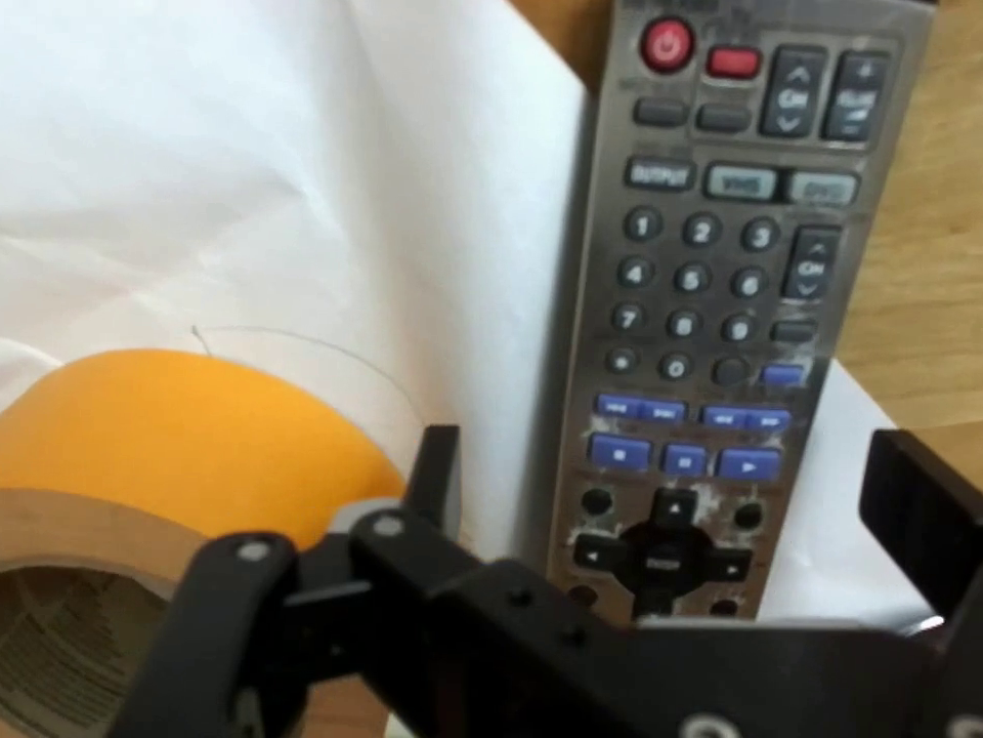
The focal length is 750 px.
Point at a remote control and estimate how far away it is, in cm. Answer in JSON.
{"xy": [755, 85], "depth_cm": 12.4}
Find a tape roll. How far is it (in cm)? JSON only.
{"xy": [159, 452], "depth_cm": 14.9}
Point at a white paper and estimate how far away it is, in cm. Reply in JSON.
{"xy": [250, 180], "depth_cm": 15.0}
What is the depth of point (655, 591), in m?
0.171
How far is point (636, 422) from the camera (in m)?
0.154
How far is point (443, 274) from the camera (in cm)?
15.5
